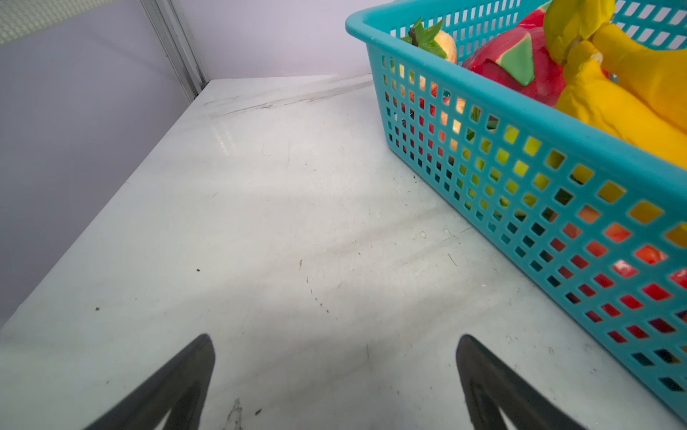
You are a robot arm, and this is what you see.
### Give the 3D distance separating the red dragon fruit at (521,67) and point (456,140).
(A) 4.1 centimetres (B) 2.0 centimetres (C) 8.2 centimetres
(C)

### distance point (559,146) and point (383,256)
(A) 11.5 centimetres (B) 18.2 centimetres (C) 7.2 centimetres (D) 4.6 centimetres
(A)

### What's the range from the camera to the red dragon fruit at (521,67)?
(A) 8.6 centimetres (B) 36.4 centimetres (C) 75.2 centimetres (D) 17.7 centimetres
(D)

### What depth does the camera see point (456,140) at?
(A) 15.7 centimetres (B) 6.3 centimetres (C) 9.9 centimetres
(A)

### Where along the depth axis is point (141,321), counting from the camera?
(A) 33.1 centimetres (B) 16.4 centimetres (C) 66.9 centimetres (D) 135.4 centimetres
(B)

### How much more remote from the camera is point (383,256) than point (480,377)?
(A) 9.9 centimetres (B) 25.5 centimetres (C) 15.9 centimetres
(A)

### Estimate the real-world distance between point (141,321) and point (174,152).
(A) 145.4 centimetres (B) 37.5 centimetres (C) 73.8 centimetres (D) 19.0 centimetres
(D)

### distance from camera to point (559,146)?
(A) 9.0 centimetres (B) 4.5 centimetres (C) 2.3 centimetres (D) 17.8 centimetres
(A)

